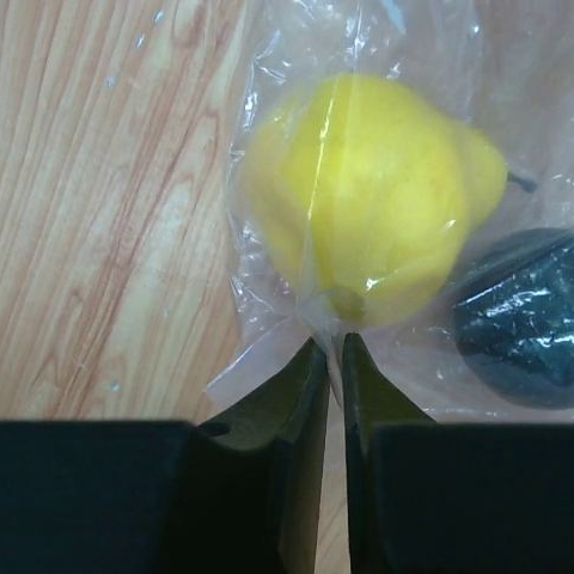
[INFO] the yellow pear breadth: 0.08 meters
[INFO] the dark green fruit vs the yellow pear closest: the yellow pear
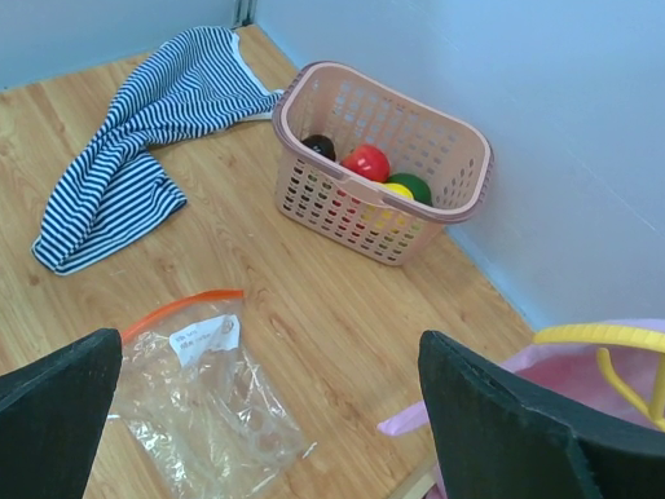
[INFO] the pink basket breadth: 0.28 meters
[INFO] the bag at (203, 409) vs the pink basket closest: the bag
